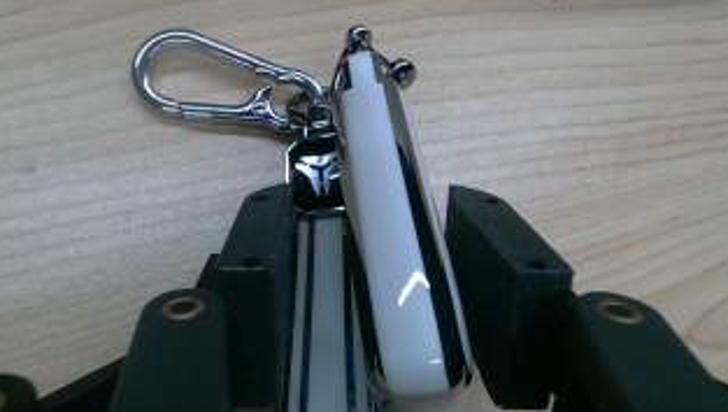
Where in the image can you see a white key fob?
[394, 233]

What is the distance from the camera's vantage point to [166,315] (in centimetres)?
6.7

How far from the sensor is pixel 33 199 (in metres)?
0.103

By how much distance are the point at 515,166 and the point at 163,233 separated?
0.294ft

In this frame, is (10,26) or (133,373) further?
(10,26)

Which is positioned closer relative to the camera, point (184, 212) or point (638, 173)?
point (184, 212)

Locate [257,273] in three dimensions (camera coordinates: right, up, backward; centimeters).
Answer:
(-1.5, -1.0, -7.1)

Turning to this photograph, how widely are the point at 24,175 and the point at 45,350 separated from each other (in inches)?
1.52

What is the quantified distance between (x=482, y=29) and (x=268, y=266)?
113 mm

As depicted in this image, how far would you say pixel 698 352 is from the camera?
0.421 feet

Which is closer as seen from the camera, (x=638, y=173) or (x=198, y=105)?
(x=198, y=105)

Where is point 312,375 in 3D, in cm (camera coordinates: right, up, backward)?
(-0.8, -2.7, -8.1)

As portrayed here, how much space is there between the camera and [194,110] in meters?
0.117

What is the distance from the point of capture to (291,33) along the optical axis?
0.136 meters

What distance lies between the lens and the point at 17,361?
91mm

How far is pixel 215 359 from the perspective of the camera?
0.195ft

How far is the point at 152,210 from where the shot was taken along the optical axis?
0.356 feet

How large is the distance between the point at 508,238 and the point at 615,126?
88mm
